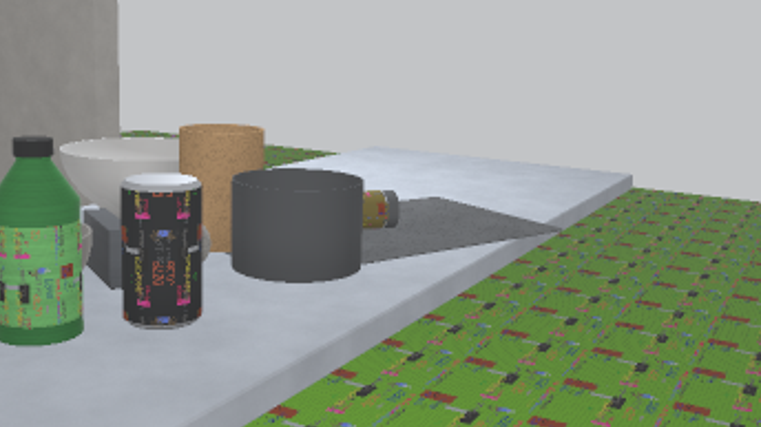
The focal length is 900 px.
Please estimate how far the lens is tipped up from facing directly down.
78 deg.
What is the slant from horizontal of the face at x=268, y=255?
90 deg.
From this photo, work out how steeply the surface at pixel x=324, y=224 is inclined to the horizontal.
90 deg.
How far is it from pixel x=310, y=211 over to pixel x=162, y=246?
18.7 cm.
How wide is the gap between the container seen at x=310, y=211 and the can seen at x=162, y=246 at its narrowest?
10.9 cm.
